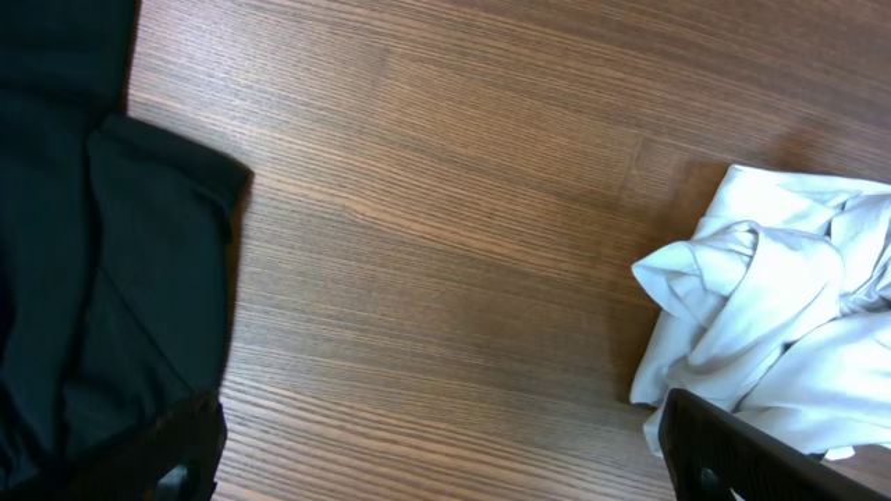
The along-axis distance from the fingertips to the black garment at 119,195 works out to 6.4 in.
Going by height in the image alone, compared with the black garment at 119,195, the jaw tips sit lower.
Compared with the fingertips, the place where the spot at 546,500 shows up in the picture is lower.
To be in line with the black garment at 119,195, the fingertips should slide 7.1 in left.
